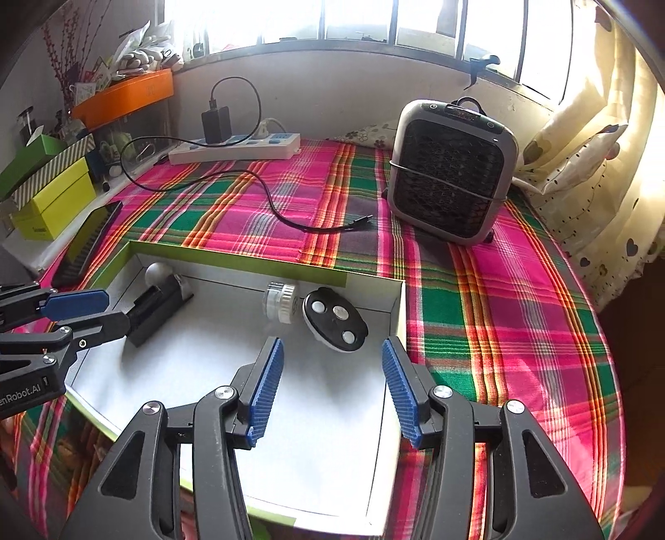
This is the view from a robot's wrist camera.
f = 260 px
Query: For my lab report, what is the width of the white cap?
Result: The white cap: about 22 mm.
